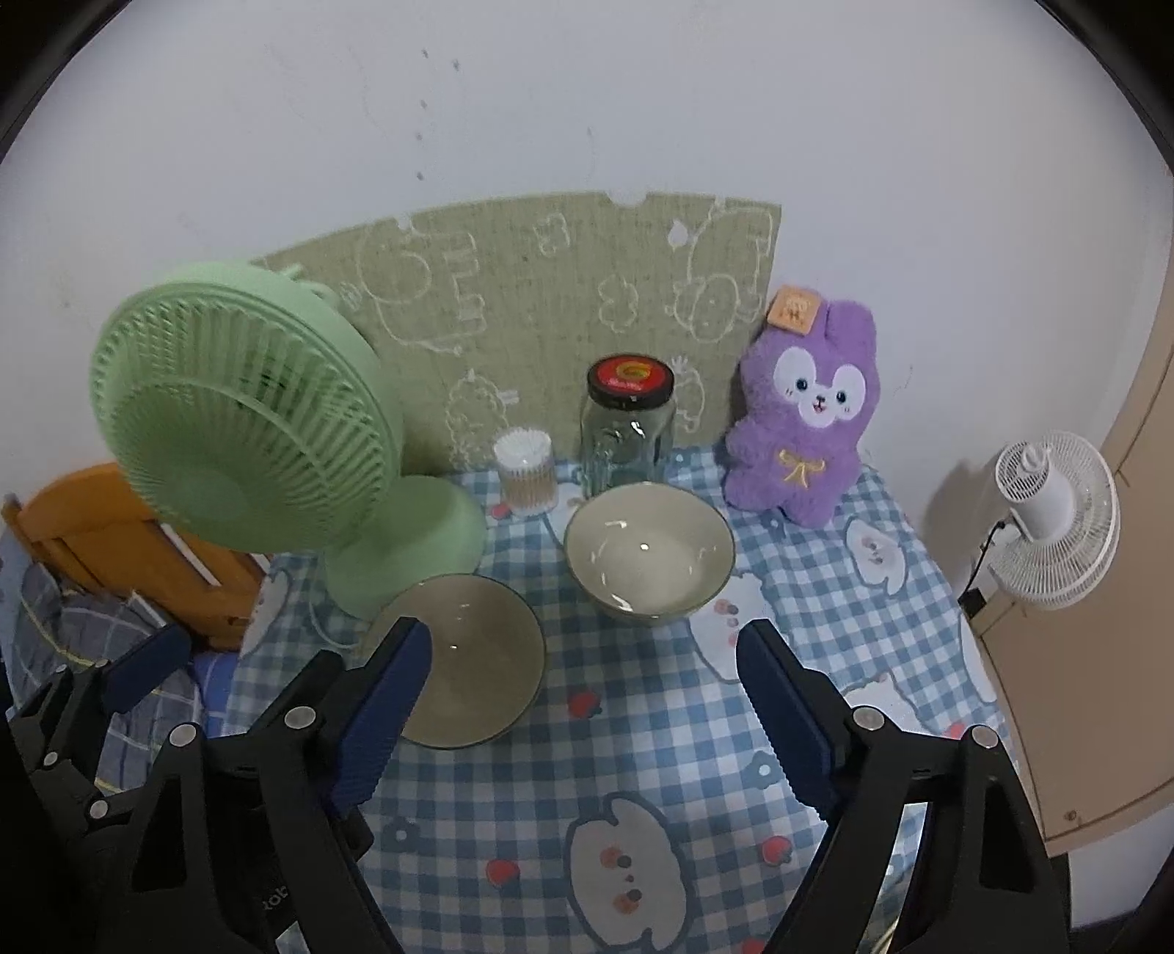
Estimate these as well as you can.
Sliding the purple plush rabbit straight sideways out of the frame, which way is the longer trip, right or left?
left
Seen through the front of a slide of this image, which side holds the purple plush rabbit, right or left?
right
